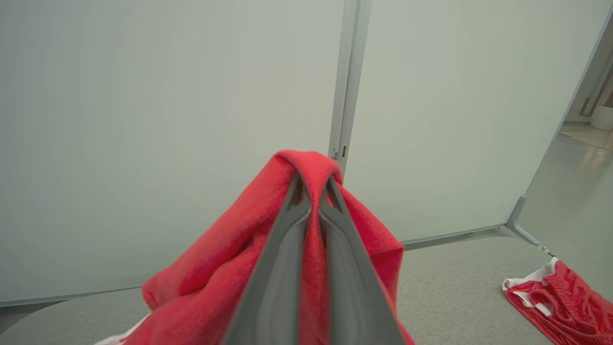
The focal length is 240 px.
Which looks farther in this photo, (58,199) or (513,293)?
(58,199)

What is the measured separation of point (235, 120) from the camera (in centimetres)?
54.1

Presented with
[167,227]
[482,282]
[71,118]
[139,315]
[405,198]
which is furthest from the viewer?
[405,198]

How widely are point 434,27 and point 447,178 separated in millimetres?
502

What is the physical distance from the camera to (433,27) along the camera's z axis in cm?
58.3

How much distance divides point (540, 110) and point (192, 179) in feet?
3.89

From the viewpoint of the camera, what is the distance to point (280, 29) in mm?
487

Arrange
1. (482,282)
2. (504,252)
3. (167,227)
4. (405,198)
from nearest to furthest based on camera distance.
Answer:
(482,282)
(504,252)
(167,227)
(405,198)

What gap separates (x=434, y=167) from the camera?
2.589ft

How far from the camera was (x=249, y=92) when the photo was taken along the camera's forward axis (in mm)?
523

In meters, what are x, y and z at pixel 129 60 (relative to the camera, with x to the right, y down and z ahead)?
(-0.342, -0.202, 0.440)

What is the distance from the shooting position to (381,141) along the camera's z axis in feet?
2.25

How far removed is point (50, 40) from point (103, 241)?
0.47 m

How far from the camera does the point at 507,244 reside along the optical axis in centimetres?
53.4

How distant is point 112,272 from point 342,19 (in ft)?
2.87

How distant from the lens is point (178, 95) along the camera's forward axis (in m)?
0.49

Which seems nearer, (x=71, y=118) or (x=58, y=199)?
(x=71, y=118)

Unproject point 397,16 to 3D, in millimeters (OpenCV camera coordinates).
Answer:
(218, -354, 549)

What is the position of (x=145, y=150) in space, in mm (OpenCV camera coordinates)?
(-359, -33, 515)

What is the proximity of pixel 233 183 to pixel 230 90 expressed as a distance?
232 millimetres

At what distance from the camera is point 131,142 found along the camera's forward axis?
501 millimetres

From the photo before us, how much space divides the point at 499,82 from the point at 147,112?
38.51 inches

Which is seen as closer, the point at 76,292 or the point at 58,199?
the point at 58,199
